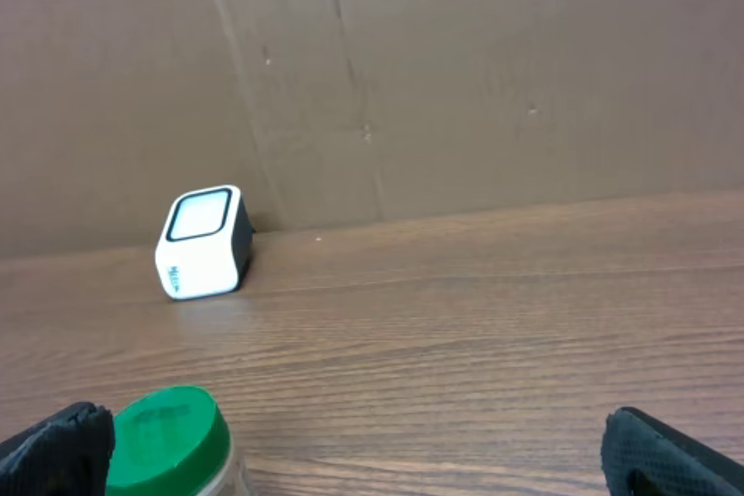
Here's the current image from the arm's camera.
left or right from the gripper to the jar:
Left.
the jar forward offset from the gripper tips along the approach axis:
10 cm.
